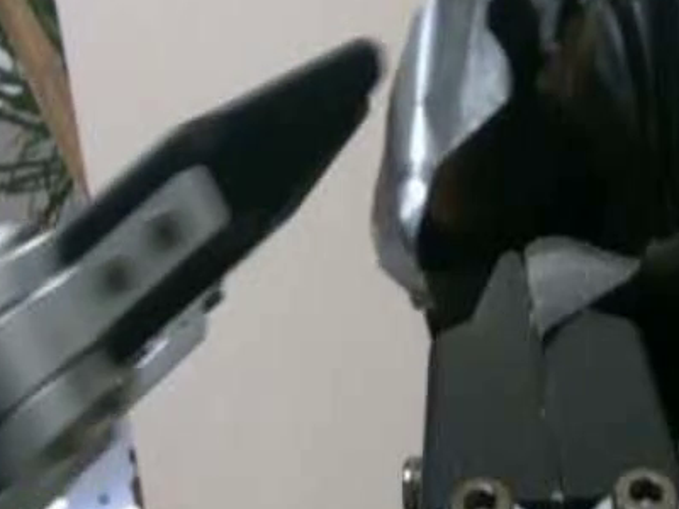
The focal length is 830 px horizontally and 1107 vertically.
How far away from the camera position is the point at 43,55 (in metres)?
1.362

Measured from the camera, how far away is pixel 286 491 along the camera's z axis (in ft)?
1.795

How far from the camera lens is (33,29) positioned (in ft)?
4.530

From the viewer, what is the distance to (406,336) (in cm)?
46.5

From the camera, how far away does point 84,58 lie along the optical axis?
86.8 cm

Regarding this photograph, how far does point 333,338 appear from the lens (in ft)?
1.673

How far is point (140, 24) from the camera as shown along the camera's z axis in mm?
773

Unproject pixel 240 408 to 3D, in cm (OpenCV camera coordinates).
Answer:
(-6.6, 8.0, 58.7)

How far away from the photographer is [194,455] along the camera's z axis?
2.074 ft

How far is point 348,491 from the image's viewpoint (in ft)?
1.636
